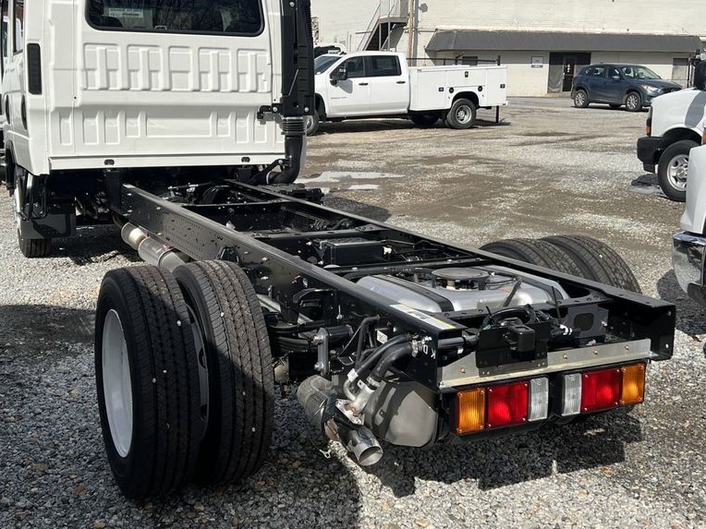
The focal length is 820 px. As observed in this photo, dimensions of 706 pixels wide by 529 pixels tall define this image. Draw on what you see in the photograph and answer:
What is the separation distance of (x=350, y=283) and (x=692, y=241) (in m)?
2.49

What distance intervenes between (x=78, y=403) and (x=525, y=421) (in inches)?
97.0

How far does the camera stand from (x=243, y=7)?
664 centimetres

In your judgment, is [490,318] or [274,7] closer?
[490,318]

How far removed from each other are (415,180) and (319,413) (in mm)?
10118

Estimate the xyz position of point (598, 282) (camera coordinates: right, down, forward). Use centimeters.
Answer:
(109, 8, 370)

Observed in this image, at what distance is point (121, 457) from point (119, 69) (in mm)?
3702

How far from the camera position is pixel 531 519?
10.8ft

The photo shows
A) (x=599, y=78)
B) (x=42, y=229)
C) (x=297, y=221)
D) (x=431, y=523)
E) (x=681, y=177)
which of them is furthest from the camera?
(x=599, y=78)

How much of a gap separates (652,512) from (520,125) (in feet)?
67.9

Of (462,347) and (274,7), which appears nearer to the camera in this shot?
(462,347)

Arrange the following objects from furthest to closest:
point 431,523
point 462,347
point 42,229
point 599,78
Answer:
point 599,78, point 42,229, point 431,523, point 462,347

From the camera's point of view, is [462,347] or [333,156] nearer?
[462,347]

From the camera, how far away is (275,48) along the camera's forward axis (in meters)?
6.75

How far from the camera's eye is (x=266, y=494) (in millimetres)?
3383

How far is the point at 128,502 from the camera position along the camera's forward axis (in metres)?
3.32

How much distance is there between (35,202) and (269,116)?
2.07m

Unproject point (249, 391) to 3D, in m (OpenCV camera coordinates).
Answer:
(-0.39, 0.48, 3.10)

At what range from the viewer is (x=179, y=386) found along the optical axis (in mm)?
3063

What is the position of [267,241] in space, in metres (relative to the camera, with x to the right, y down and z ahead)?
(-0.47, -0.13, 4.49)

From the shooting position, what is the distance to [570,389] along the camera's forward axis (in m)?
2.90

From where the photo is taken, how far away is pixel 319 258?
14.7 ft

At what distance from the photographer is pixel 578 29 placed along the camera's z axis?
138 feet
